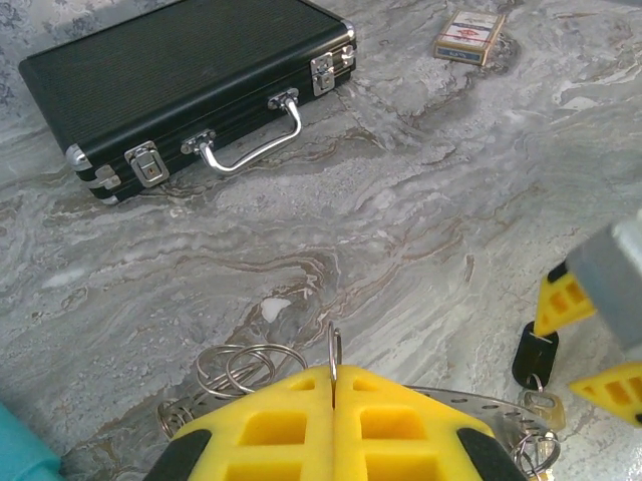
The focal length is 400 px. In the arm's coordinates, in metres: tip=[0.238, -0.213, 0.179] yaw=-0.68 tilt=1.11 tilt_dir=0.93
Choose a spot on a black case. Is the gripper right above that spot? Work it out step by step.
Black case: pixel (138, 97)
Where the gripper would land: (355, 479)
Offset right in the picture ≈ -0.178 m
Offset up in the picture ≈ 0.285 m
Picture right, in the arm's axes = (cos(yaw), sin(yaw)) = (cos(-0.68), sin(-0.68)) = (0.778, -0.629)
Picture up, in the arm's axes = (-sin(yaw), cos(yaw)) = (0.629, 0.778)
Move = offset right * picture right + offset up * picture up = -0.178 * (0.778, -0.629) + 0.285 * (0.629, 0.778) = (0.041, 0.334) m
Target = tip + move = (0.238, -0.213) + (0.041, 0.334) = (0.279, 0.121) m
Length of the move = sqrt(0.041^2 + 0.334^2) = 0.337 m
Lined up (within 0.02 m)? 0.337 >= 0.02, so no
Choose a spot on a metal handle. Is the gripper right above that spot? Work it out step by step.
Metal handle: pixel (284, 100)
Where the gripper would land: (355, 479)
Offset right in the picture ≈ -0.054 m
Offset up in the picture ≈ 0.316 m
Picture right, in the arm's axes = (cos(yaw), sin(yaw)) = (cos(-0.68), sin(-0.68)) = (0.778, -0.629)
Picture up, in the arm's axes = (-sin(yaw), cos(yaw)) = (0.629, 0.778)
Move = offset right * picture right + offset up * picture up = -0.054 * (0.778, -0.629) + 0.316 * (0.629, 0.778) = (0.157, 0.280) m
Target = tip + move = (0.238, -0.213) + (0.157, 0.280) = (0.395, 0.067) m
Length of the move = sqrt(0.157^2 + 0.280^2) = 0.321 m
Lined up (within 0.02 m)? 0.321 >= 0.02, so no
